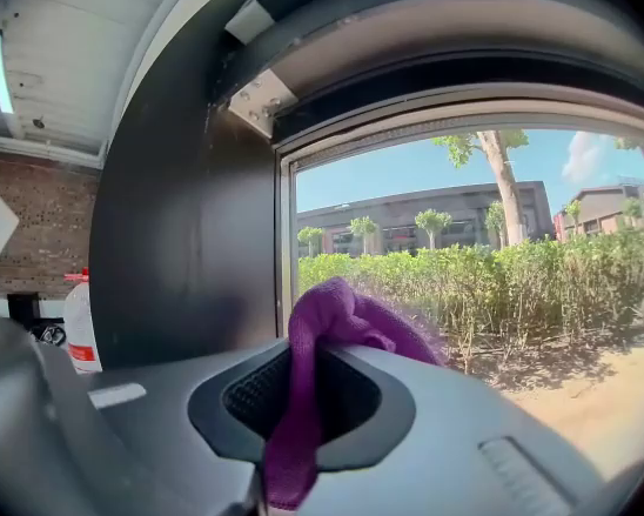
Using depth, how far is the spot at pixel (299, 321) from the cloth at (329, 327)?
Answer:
approx 1.8 cm
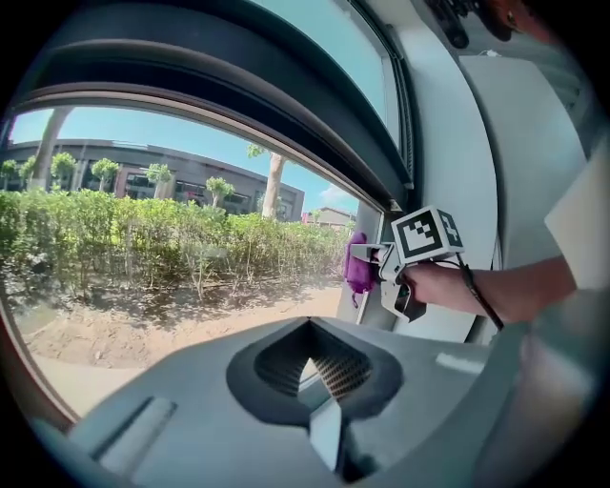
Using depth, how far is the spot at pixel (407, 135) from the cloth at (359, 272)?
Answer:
approx 47.9 cm
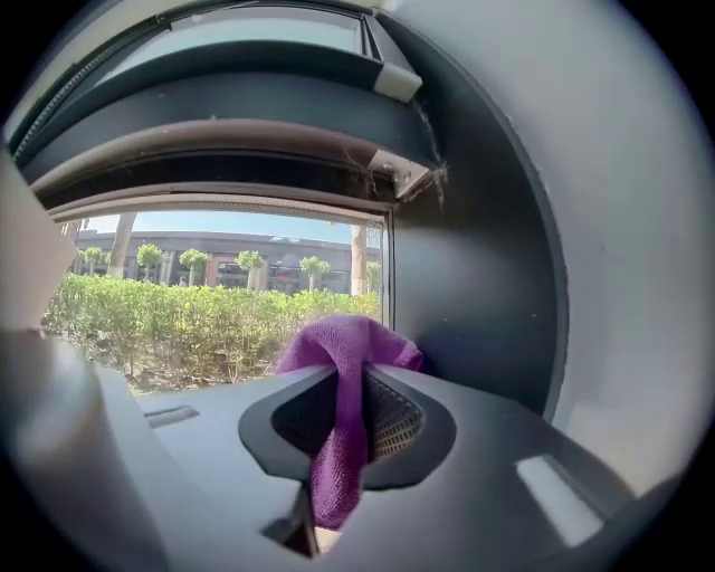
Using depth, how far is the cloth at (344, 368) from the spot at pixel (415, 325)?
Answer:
approx 6.3 cm
